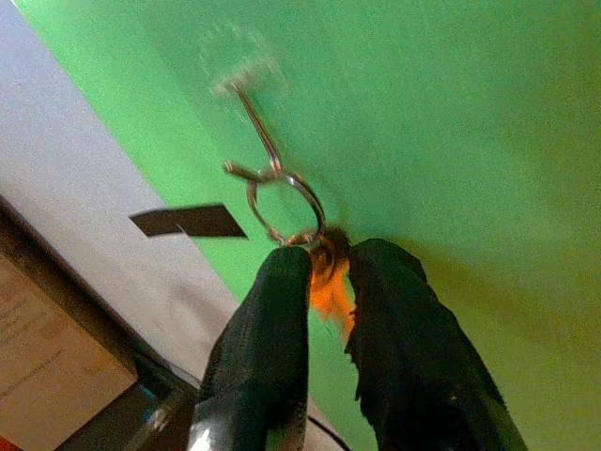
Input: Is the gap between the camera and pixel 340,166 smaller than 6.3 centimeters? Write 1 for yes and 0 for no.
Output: 0
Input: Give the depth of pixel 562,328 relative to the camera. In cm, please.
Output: 8.6
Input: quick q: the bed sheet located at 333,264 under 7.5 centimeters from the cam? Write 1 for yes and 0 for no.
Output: not in this picture
